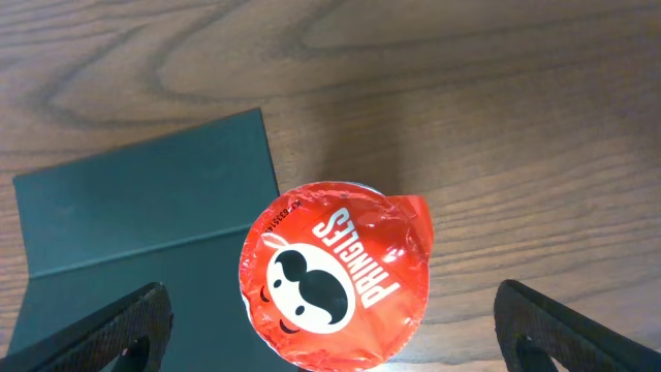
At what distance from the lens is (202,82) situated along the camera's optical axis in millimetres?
237

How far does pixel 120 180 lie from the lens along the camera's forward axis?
0.790 feet

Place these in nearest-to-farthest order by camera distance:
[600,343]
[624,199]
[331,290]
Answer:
[600,343]
[331,290]
[624,199]

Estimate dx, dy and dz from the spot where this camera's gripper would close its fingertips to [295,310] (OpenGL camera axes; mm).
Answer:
(-12, -12, -31)

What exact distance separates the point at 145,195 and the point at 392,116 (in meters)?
0.181

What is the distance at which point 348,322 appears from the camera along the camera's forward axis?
0.123 metres

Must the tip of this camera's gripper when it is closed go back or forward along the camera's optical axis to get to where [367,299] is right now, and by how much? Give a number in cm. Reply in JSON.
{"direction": "forward", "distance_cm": 2.8}

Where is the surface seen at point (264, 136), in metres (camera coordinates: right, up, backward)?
(-0.043, 0.032, -0.229)

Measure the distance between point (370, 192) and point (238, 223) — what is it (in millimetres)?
133

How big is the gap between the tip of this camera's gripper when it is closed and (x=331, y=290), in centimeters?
3.1

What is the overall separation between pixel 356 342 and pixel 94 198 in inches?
8.75

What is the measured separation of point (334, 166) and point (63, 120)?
209 mm

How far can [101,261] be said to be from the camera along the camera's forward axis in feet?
0.781

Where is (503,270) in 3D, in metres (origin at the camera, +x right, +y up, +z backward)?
(0.109, -0.053, -0.207)

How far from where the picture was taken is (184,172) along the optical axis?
0.235 meters

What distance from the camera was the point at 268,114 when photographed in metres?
0.230

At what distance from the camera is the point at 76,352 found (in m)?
0.064

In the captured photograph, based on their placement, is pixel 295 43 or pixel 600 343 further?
pixel 295 43

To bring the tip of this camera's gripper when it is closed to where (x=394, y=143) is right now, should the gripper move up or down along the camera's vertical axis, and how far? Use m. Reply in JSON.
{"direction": "up", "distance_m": 0.062}

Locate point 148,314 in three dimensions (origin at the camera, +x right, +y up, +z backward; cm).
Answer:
(-4.6, -3.3, -8.5)

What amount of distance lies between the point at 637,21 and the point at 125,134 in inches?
13.54

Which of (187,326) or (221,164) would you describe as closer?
(187,326)

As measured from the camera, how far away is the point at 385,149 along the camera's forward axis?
0.719 ft

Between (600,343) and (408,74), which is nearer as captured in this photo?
(600,343)

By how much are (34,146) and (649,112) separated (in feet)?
1.378

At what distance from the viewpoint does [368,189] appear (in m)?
0.120

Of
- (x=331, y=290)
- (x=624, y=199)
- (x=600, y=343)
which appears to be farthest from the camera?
(x=624, y=199)
